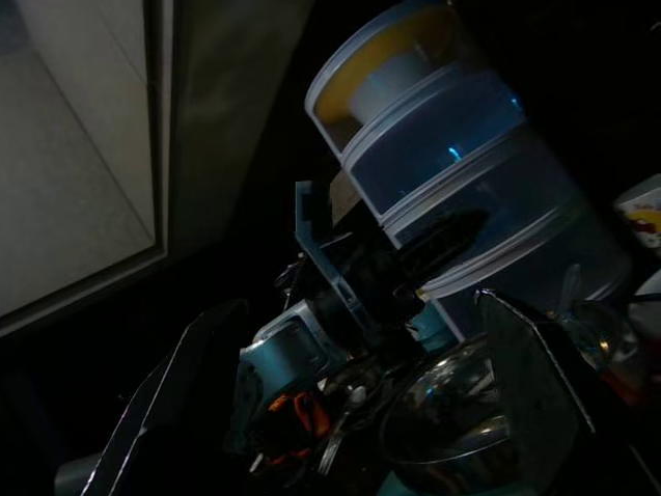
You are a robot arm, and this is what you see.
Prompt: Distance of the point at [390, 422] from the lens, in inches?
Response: 12 in

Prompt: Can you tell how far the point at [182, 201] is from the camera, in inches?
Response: 41 in

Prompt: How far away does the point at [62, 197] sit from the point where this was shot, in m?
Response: 1.17 m

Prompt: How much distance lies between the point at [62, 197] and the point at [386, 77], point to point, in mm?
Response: 1061 mm

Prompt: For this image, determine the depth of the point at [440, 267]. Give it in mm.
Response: 317 mm

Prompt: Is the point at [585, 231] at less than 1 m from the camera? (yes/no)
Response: yes

